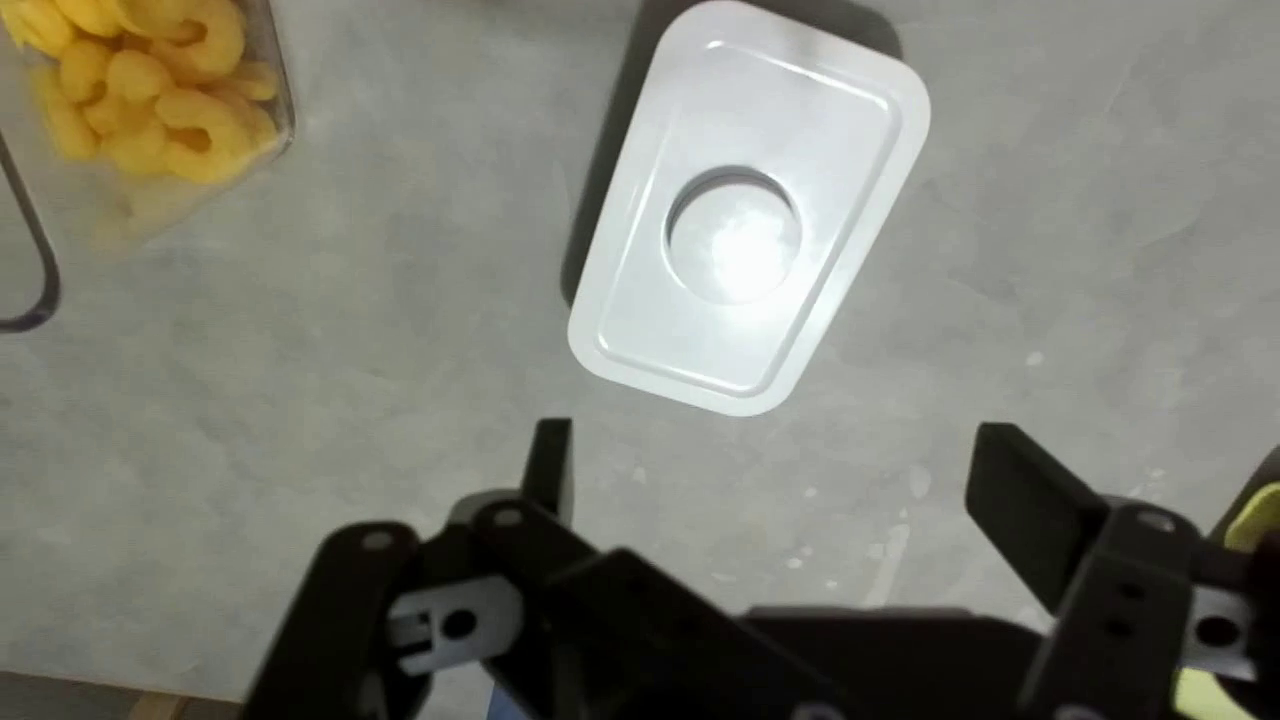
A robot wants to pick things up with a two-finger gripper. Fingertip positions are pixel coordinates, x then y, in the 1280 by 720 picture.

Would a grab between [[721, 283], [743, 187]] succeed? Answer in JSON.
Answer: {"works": false, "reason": "too_narrow"}

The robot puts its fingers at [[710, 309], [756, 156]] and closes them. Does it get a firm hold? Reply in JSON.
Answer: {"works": true}

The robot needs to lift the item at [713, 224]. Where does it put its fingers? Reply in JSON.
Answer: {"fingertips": [[642, 261], [823, 209]]}

